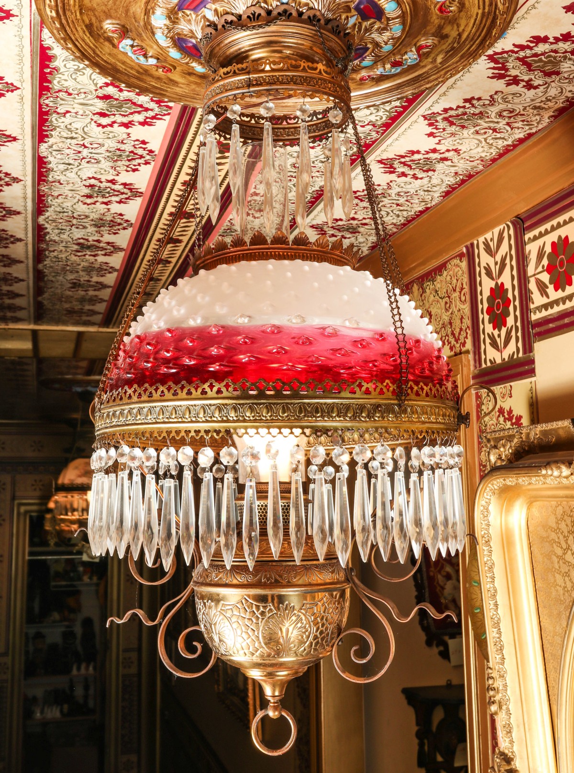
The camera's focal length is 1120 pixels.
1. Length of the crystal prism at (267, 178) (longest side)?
Roughly 117 millimeters
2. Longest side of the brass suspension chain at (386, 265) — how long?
Roughly 310 millimeters
